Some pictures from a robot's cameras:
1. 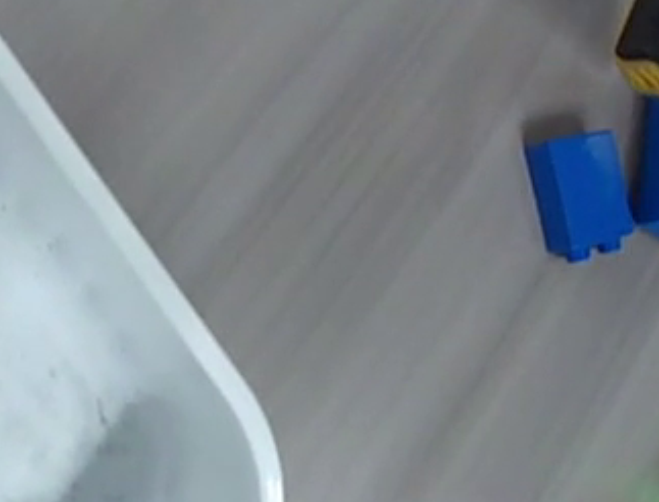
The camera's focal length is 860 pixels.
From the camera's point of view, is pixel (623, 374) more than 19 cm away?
Yes
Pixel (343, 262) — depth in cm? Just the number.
27.0
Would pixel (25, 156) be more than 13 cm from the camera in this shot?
Yes
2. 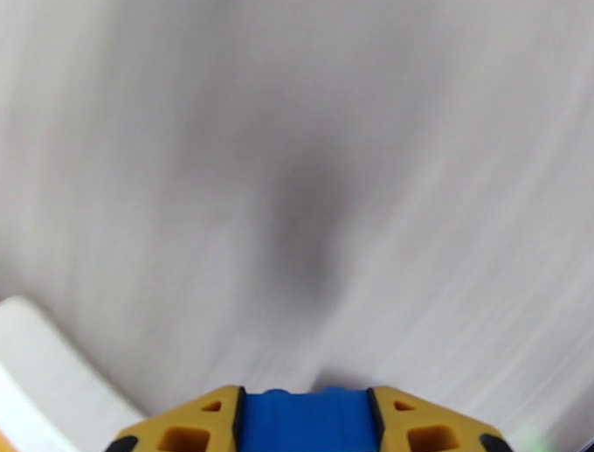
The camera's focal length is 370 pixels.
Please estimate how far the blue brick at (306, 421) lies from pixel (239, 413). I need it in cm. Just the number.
1.5
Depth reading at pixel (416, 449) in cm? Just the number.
6.7
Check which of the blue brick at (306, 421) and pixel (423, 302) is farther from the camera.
pixel (423, 302)
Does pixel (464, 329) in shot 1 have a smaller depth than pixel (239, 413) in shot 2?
No
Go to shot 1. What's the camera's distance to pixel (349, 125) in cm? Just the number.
27.5
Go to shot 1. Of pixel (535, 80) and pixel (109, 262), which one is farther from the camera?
pixel (535, 80)
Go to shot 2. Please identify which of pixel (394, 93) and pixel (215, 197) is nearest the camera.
pixel (394, 93)
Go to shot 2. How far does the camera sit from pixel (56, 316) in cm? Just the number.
20.3
